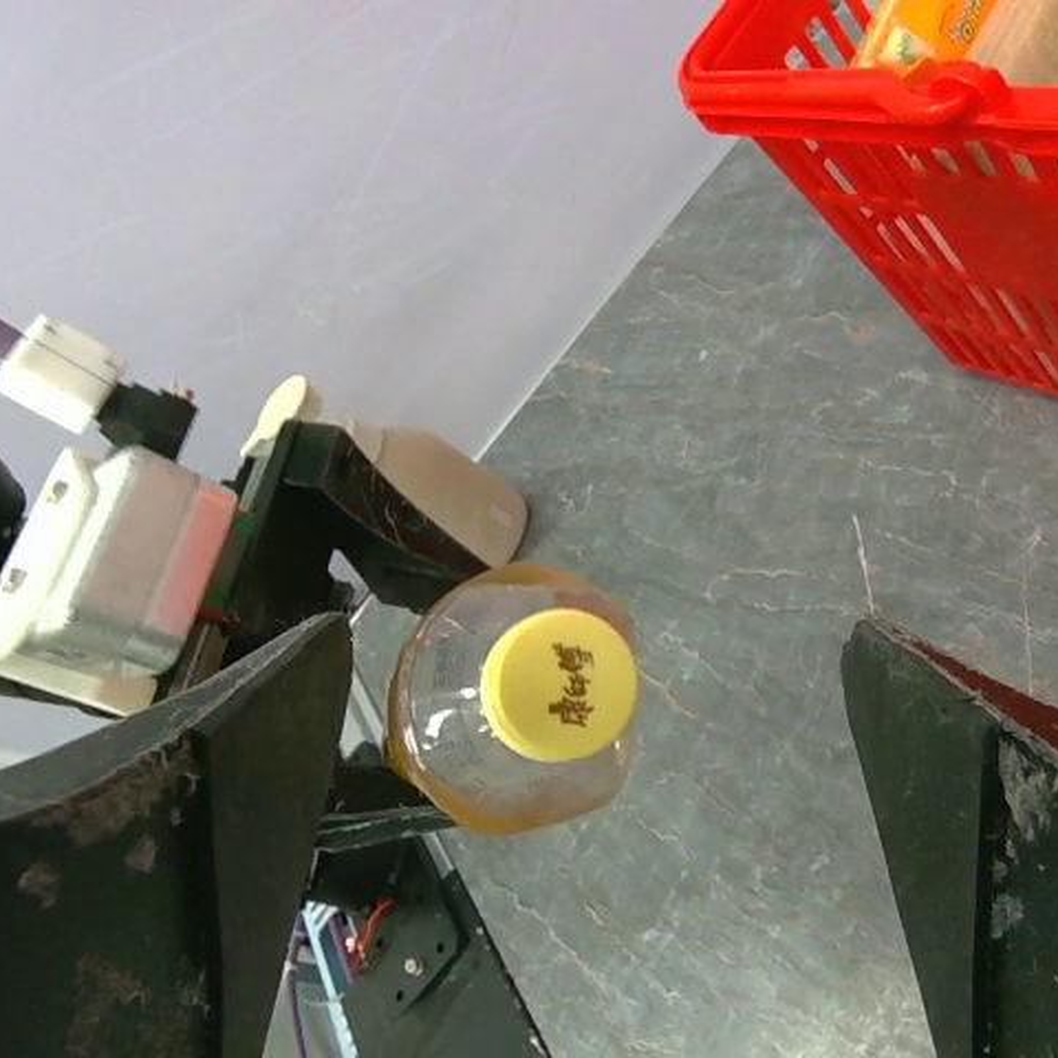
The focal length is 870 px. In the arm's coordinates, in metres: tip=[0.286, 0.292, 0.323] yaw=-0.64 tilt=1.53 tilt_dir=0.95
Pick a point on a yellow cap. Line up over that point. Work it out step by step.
Yellow cap: pixel (558, 684)
Going straight down, the gripper lands at: (1040, 932)
Error right in the picture ≈ -0.020 m
Error up in the picture ≈ 0.003 m
Picture right, in the arm's axes = (cos(yaw), sin(yaw)) = (cos(-0.64), sin(-0.64)) = (0.802, -0.597)
Picture up, in the arm's axes = (-sin(yaw), cos(yaw)) = (0.597, 0.802)
Move = error right × picture right + error up × picture up = -0.020 × (0.802, -0.597) + 0.003 × (0.597, 0.802) = (-0.014, 0.014) m
New position = tip + move = (0.286, 0.292) + (-0.014, 0.014) = (0.272, 0.306) m
Length of the move = √((-0.014)² + 0.014²) = 0.01980 m
Already lined up (within 0.02 m)? 0.01980 < 0.02, so yes
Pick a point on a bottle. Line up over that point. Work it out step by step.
Bottle: pixel (510, 710)
Going straight down, the gripper lands at: (1040, 932)
Error right in the picture ≈ -0.028 m
Error up in the picture ≈ -0.003 m
Picture right, in the arm's axes = (cos(yaw), sin(yaw)) = (cos(-0.64), sin(-0.64)) = (0.802, -0.597)
Picture up, in the arm's axes = (-sin(yaw), cos(yaw)) = (0.597, 0.802)
Move = error right × picture right + error up × picture up = -0.028 × (0.802, -0.597) + (-0.003) × (0.597, 0.802) = (-0.024, 0.014) m
New position = tip + move = (0.286, 0.292) + (-0.024, 0.014) = (0.262, 0.306) m
Length of the move = √((-0.024)² + 0.014²) = 0.028 m
Already lined up (within 0.02 m)? 0.028 ≥ 0.02, so no
